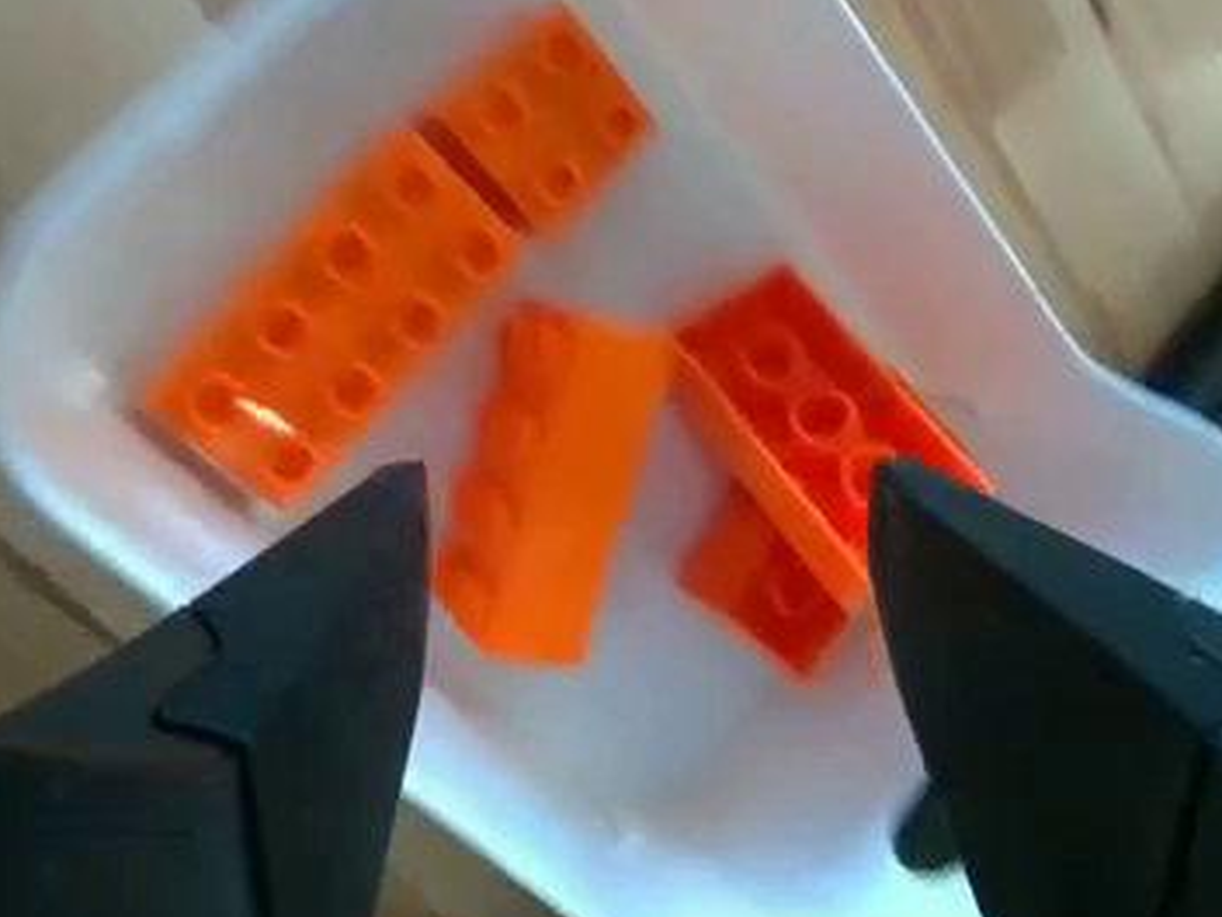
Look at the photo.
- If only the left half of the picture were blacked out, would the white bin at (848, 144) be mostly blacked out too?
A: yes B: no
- B
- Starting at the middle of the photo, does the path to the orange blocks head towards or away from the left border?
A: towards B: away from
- A
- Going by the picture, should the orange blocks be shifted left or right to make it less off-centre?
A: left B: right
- B
